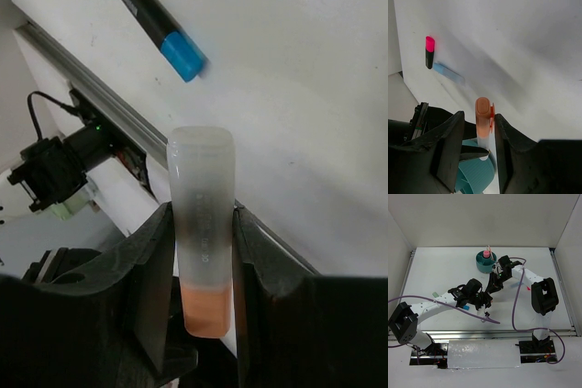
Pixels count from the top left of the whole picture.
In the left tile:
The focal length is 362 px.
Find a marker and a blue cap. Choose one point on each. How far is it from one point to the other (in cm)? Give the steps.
Marker: at (202, 223), depth: about 13.9 cm
Blue cap: at (182, 57), depth: about 27.6 cm
Gap in the image plane: about 10.7 cm
Depth gap = 27.6 - 13.9 = 13.7 cm
Distance = sqrt(gap in the image plane^2 + depth gap^2) = sqrt(10.7^2 + 13.7^2) = 17.4 cm
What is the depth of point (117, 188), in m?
0.789
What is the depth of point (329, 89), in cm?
20.3
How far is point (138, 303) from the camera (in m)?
0.077
